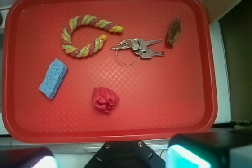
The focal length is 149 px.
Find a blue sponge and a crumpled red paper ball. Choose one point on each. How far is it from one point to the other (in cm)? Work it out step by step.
Blue sponge: pixel (52, 77), depth ≈ 27.2 cm
Crumpled red paper ball: pixel (105, 99), depth ≈ 25.0 cm
Offset in the image plane ≈ 10.8 cm
Depth offset = 27.2 - 25.0 = 2.2 cm
Total distance = √(offset in the image plane² + depth offset²) = √(10.8² + 2.2²) = 11.0 cm
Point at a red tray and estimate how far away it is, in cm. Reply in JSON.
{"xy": [202, 84], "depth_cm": 29.9}
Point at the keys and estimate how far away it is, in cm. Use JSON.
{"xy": [137, 46], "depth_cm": 28.9}
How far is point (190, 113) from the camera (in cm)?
29.5
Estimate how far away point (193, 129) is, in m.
0.286
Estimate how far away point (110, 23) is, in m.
0.287
